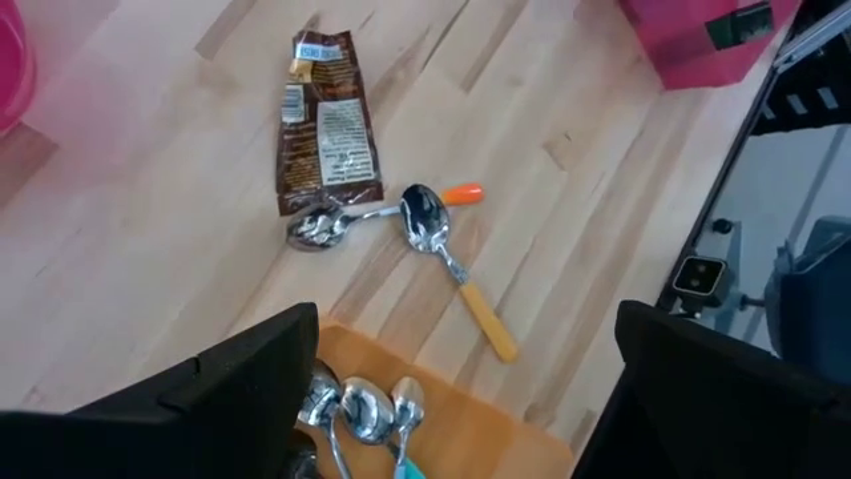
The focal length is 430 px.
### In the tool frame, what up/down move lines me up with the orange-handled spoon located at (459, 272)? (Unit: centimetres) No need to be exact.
Down by 9 centimetres.

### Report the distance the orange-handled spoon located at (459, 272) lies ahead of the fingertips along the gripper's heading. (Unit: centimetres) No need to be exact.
24 centimetres.

